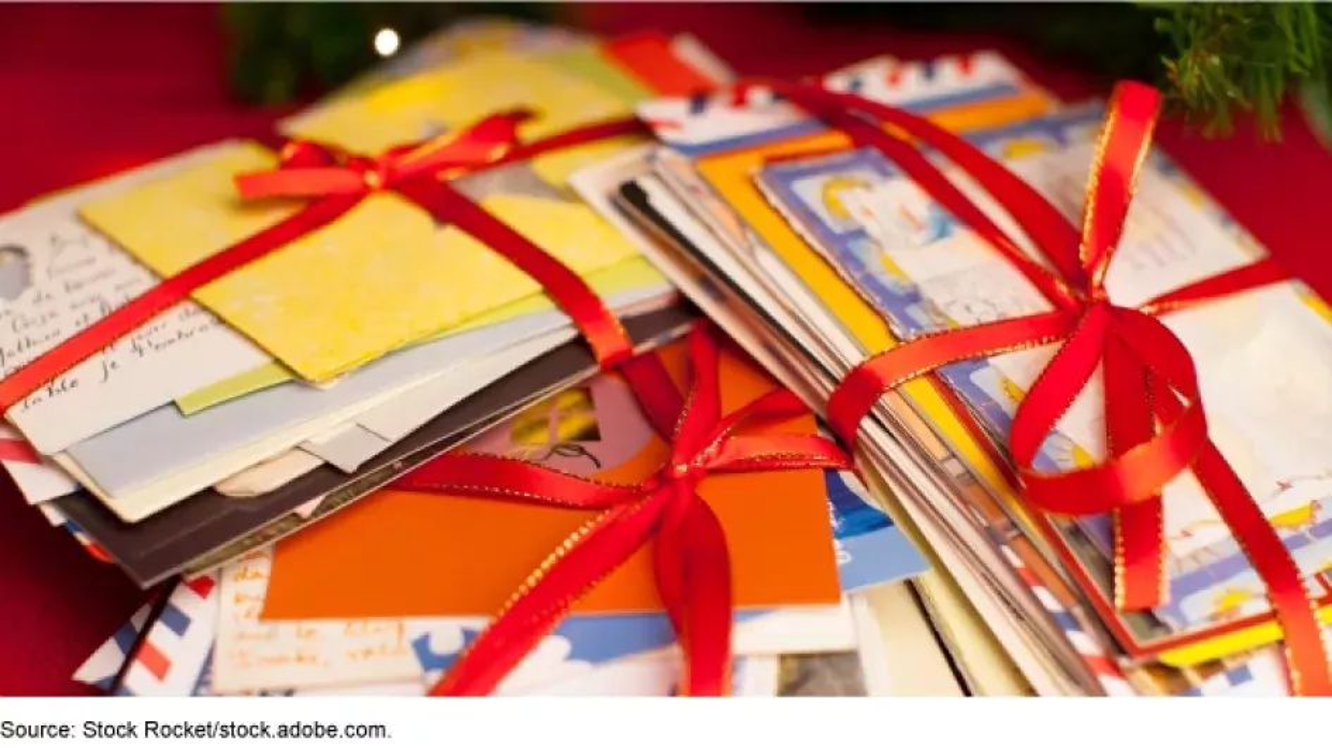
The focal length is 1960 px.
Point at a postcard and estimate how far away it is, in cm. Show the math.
Pixel: (274, 510)
Edge pixels: (116, 561), (691, 319)
Apparent size = √((691 − 116)² + (561 − 319)²) = 624 px
Physical size ≈ 14.0 cm
Depth = focal length × physical size ÷ apparent size = 1960 × 14.0 ÷ 624 = 44.0 cm
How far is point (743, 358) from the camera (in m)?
0.511
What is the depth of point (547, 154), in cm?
55.1
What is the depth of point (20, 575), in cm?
48.6
